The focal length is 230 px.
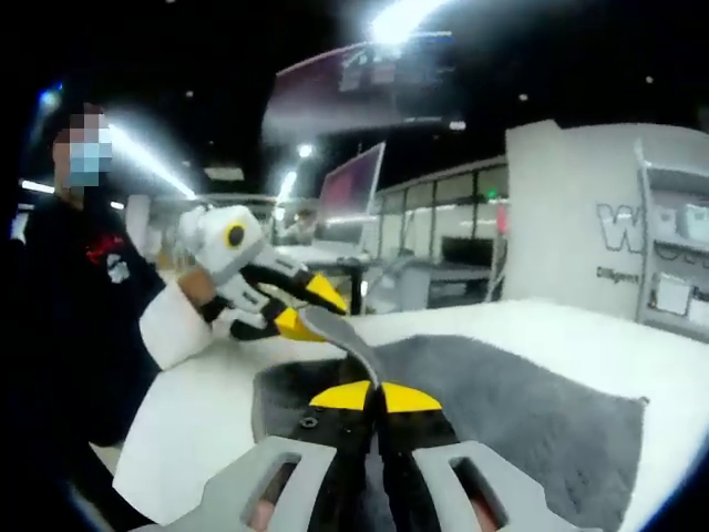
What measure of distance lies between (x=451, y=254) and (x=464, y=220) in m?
0.747

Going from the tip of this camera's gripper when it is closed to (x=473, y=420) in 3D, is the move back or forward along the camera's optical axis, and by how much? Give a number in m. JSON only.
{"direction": "forward", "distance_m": 0.045}

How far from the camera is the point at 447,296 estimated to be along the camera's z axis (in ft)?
7.321

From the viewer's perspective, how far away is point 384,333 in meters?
0.414

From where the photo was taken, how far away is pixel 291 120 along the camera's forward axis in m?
0.553

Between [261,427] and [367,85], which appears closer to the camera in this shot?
[261,427]

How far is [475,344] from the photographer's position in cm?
33.4

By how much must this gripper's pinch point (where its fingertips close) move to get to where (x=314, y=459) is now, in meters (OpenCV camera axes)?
(-0.026, -0.006, -0.080)

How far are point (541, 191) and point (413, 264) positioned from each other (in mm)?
1715

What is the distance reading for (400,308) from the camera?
2292mm

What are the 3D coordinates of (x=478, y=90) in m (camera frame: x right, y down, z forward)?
(1.193, -2.045, 1.771)

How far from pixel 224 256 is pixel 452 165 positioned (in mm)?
4312

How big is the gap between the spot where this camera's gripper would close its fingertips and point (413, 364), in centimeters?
16.5

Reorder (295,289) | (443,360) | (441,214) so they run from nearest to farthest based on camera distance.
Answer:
(295,289) < (443,360) < (441,214)

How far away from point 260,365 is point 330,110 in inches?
23.63

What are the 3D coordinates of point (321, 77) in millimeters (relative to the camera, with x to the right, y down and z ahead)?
(-139, -577, 488)

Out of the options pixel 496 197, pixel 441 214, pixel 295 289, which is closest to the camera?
pixel 295 289

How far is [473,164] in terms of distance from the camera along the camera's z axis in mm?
3334

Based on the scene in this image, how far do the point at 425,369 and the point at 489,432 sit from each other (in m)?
0.121

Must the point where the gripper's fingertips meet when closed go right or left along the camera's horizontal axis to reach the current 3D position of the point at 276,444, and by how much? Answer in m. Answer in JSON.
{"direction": "left", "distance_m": 0.038}

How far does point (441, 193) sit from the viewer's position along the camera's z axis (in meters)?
4.116

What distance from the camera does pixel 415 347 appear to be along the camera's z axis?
32.0 centimetres

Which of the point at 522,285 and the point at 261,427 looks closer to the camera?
the point at 261,427

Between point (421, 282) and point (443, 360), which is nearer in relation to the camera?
point (443, 360)

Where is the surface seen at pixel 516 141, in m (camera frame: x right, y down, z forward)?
(1.780, -1.630, 2.083)

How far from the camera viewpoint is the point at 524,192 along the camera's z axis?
213.3 cm

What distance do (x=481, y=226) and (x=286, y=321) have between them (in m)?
3.810
